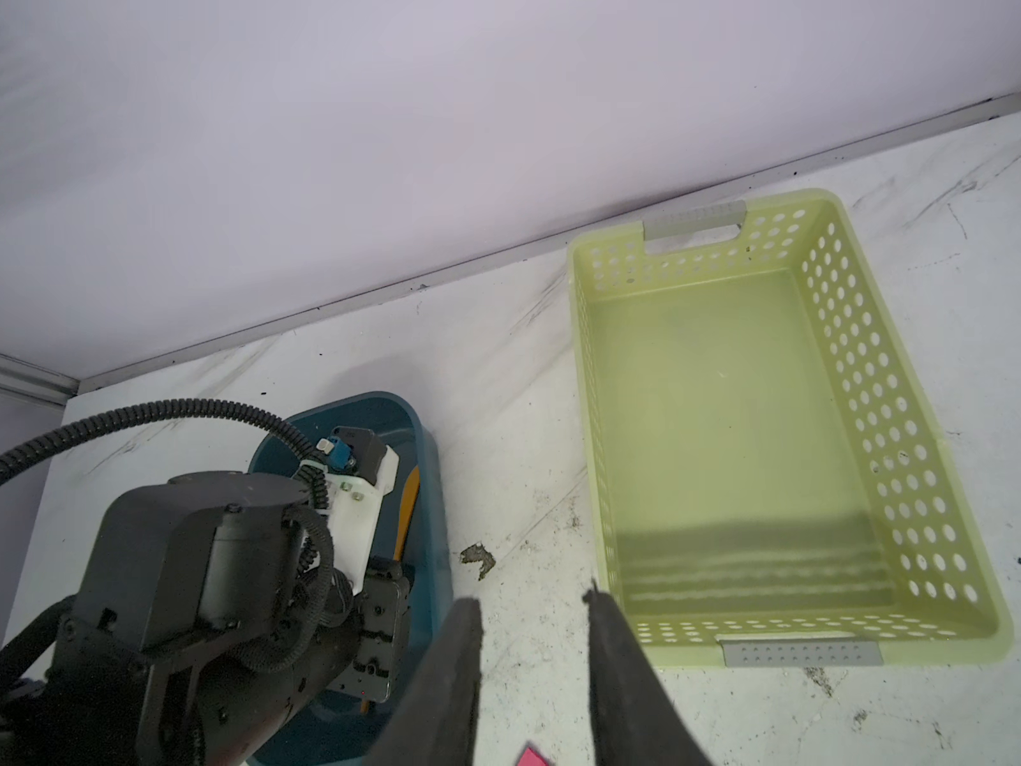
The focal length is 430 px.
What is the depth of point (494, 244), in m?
0.49
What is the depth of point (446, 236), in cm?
47.2
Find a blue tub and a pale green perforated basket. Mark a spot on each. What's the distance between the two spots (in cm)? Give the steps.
Blue tub: at (434, 530), depth ≈ 32.8 cm
Pale green perforated basket: at (751, 431), depth ≈ 35.6 cm
Offset across the image ≈ 26.4 cm
Depth offset = 35.6 - 32.8 = 2.8 cm
Straight-line distance = √(offset across the image² + depth offset²) = √(26.4² + 2.8²) = 26.5 cm
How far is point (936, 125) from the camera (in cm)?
43.3
